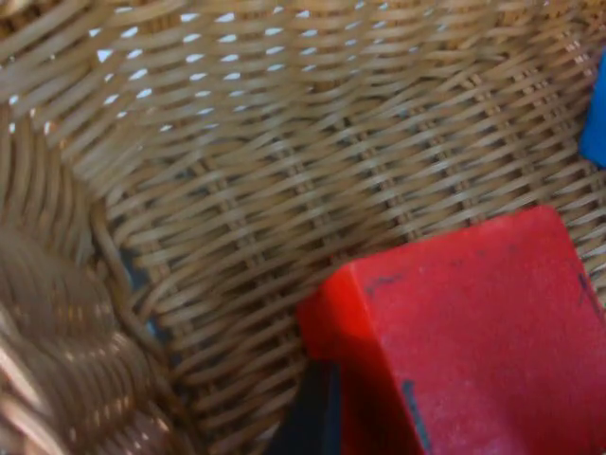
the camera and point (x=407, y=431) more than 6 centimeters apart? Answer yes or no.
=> yes
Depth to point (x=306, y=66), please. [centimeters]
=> 15 centimeters
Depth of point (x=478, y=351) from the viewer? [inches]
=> 4 inches
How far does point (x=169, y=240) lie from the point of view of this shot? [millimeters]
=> 150 millimeters
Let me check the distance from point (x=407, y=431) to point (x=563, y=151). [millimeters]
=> 129 millimeters
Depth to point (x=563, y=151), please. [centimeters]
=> 19 centimeters
